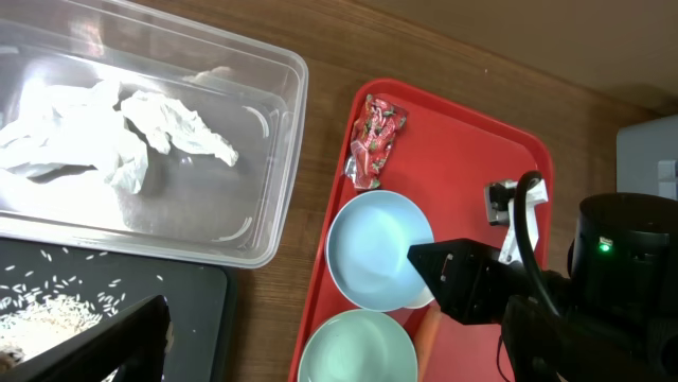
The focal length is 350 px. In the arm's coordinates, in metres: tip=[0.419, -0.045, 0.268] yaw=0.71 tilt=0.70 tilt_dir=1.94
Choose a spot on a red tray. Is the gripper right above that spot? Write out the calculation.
Red tray: pixel (460, 150)
Spot straight below the gripper: (264, 273)
Error right in the image ≈ 0.243 m
Error up in the image ≈ 0.157 m
Image right, in the arm's axes = (cos(yaw), sin(yaw)) = (cos(0.71), sin(0.71)) = (0.758, 0.652)
Image up, in the arm's axes = (-sin(yaw), cos(yaw)) = (-0.652, 0.758)
Move = error right · image right + error up · image up = 0.243 · (0.758, 0.652) + 0.157 · (-0.652, 0.758) = (0.082, 0.277) m
Goal = tip + move = (0.419, -0.045) + (0.082, 0.277) = (0.501, 0.232) m
Distance to move = √(0.082² + 0.277²) = 0.289 m
Lined up (within 0.02 m)? 0.289 ≥ 0.02, so no
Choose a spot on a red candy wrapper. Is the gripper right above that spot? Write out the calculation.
Red candy wrapper: pixel (379, 122)
Spot straight below the gripper: (264, 273)
Error right in the image ≈ 0.123 m
Error up in the image ≈ 0.174 m
Image right, in the arm's axes = (cos(yaw), sin(yaw)) = (cos(0.71), sin(0.71)) = (0.758, 0.652)
Image up, in the arm's axes = (-sin(yaw), cos(yaw)) = (-0.652, 0.758)
Move = error right · image right + error up · image up = 0.123 · (0.758, 0.652) + 0.174 · (-0.652, 0.758) = (-0.020, 0.212) m
Goal = tip + move = (0.419, -0.045) + (-0.020, 0.212) = (0.399, 0.167) m
Distance to move = √((-0.020)² + 0.212²) = 0.213 m
Lined up (within 0.02 m)? 0.213 ≥ 0.02, so no
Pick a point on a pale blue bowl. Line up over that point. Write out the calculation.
Pale blue bowl: pixel (379, 224)
Spot straight below the gripper: (264, 273)
Error right in the image ≈ 0.127 m
Error up in the image ≈ 0.056 m
Image right, in the arm's axes = (cos(yaw), sin(yaw)) = (cos(0.71), sin(0.71)) = (0.758, 0.652)
Image up, in the arm's axes = (-sin(yaw), cos(yaw)) = (-0.652, 0.758)
Move = error right · image right + error up · image up = 0.127 · (0.758, 0.652) + 0.056 · (-0.652, 0.758) = (0.060, 0.125) m
Goal = tip + move = (0.419, -0.045) + (0.060, 0.125) = (0.479, 0.080) m
Distance to move = √(0.060² + 0.125²) = 0.139 m
Lined up before moving (within 0.02 m)? 0.139 ≥ 0.02, so no
